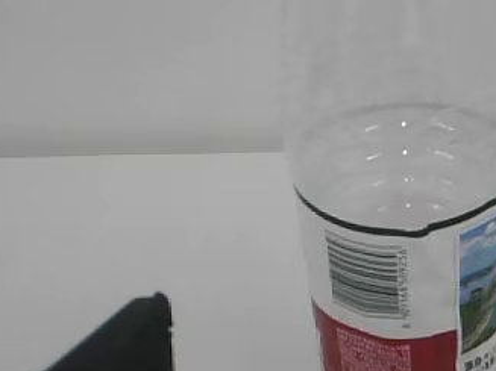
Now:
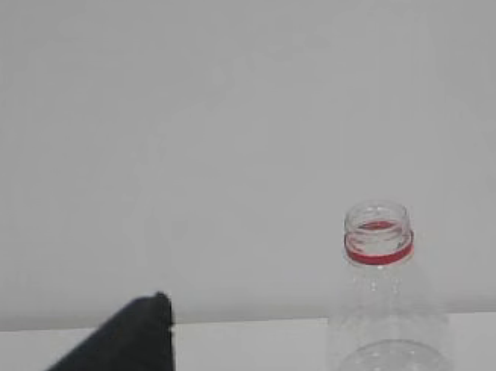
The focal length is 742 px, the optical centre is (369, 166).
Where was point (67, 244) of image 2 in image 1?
out of view
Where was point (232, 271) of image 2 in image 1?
[181, 86]
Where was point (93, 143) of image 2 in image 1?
out of view
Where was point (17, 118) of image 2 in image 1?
out of view
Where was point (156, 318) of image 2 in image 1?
on the gripper
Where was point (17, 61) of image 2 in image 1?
out of view
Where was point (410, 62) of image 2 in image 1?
out of view
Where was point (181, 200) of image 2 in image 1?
out of view
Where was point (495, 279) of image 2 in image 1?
out of view
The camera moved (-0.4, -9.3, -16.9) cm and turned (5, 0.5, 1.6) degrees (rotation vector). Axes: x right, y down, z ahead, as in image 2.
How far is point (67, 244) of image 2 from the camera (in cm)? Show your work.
In image 1: out of view, so can't triangulate
Depth by eye ≈ 61.5 cm
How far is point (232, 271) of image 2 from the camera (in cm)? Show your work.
In image 1: (181, 86)
Lens distortion: small
Without the rotation = (181, 86) rotated by (-5, -0.5, -1.6) degrees = (174, 156)
Shift in y = 156 − 271 = -115 px
Pixels from centre = 156 − 166 = -10 px
Depth = (focal length × move down − pixels from centre × move ahead) ÷ shift = (742 × (-9.3) − (-10) × (-16.9)) ÷ (-115) = (-6900.6 − 169) ÷ (-115) = -7069.6 ÷ (-115) = 61.5 cm
